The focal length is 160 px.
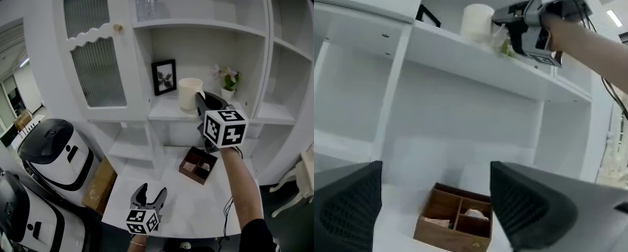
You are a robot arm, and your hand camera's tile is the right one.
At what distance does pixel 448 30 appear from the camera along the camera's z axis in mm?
482

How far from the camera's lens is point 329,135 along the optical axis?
0.24m

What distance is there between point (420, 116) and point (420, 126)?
1.46 inches

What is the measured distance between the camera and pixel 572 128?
63.6 cm

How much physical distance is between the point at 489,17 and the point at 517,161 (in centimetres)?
62.9

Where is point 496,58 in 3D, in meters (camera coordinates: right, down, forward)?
(0.061, -0.148, 0.330)

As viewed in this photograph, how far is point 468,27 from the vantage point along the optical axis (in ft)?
1.05

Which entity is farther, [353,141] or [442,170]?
[442,170]

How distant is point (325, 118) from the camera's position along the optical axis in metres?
0.37

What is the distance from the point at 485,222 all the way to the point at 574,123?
0.51 meters

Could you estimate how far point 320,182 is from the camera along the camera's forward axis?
0.05m

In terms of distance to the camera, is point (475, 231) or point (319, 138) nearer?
point (319, 138)

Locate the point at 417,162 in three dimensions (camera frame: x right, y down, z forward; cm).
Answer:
(-18.7, 13.8, 54.9)

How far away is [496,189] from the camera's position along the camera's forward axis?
0.321 ft

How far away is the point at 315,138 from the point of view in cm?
20.0

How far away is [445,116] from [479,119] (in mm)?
143

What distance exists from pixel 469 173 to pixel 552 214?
61.0 cm

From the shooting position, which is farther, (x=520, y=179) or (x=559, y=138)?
(x=559, y=138)

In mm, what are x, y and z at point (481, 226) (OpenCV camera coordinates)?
(36, 286, 431)

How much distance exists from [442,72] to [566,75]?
0.55 meters

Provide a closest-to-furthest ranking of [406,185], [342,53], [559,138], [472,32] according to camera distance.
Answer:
[472,32], [342,53], [406,185], [559,138]

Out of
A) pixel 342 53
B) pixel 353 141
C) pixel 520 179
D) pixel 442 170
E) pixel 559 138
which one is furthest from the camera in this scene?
pixel 559 138

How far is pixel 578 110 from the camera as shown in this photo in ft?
2.02
